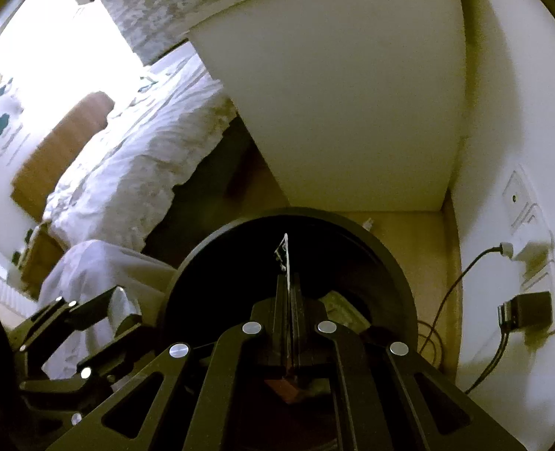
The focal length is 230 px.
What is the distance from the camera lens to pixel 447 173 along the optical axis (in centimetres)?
52.5

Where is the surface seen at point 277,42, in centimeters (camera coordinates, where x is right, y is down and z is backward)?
(-0.2, -37.5, -35.7)

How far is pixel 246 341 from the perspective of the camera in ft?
0.236

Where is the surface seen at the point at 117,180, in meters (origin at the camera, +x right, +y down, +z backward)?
(-0.485, -0.136, -0.560)

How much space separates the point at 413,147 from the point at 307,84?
314 millimetres

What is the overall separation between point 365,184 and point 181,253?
63.6 centimetres

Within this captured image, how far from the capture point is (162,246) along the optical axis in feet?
2.081

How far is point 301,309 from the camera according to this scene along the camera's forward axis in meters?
0.091

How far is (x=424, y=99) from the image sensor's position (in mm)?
374

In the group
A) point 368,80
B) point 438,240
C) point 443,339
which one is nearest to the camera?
point 368,80

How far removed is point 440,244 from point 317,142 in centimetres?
51.3

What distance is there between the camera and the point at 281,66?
1.346ft

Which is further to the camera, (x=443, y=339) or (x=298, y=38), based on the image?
(x=443, y=339)

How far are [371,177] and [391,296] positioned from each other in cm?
53.4

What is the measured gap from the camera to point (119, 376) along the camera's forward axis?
0.077 metres

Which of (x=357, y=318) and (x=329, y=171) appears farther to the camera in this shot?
(x=329, y=171)

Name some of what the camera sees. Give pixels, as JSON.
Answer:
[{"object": "cables", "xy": [459, 279]}]

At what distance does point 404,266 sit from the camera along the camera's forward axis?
0.625m
